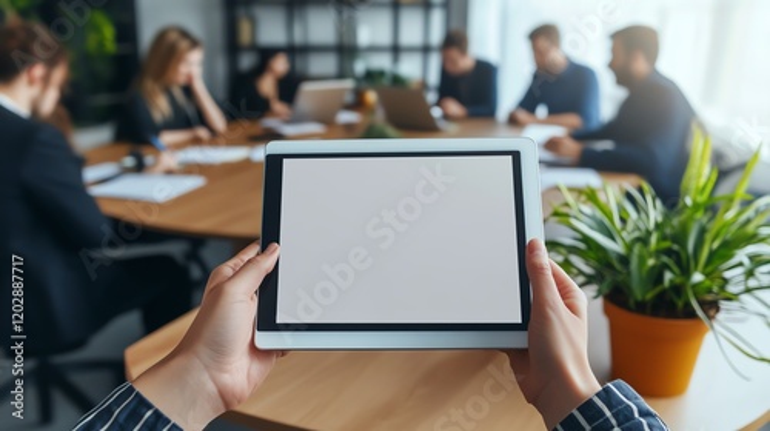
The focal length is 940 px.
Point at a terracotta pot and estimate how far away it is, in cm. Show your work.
Pixel: (653, 350)
Edge pixels: (604, 311), (692, 370)
Size in the image = √((692 - 604)² + (370 - 311)²) = 106 px
True size ≈ 15.4 cm
Distance from the camera = focal length · true size / size in the image = 940 · 15.4 / 106 = 136.6 cm
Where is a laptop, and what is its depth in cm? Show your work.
Pixel: (408, 110)
Edge pixels: (376, 90), (444, 130)
Size in the image = √((444 - 376)² + (130 - 90)²) = 79 px
True size ≈ 27.5 cm
Distance from the camera = focal length · true size / size in the image = 940 · 27.5 / 79 = 327.2 cm
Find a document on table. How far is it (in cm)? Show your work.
Pixel: (148, 187)
Edge pixels: (88, 190), (205, 182)
Size in the image = √((205 - 88)² + (190 - 182)²) = 117 px
True size ≈ 29.4 cm
Distance from the camera = focal length · true size / size in the image = 940 · 29.4 / 117 = 236.2 cm
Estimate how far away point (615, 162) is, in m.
2.637
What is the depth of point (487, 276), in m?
1.293
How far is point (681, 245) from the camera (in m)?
1.375
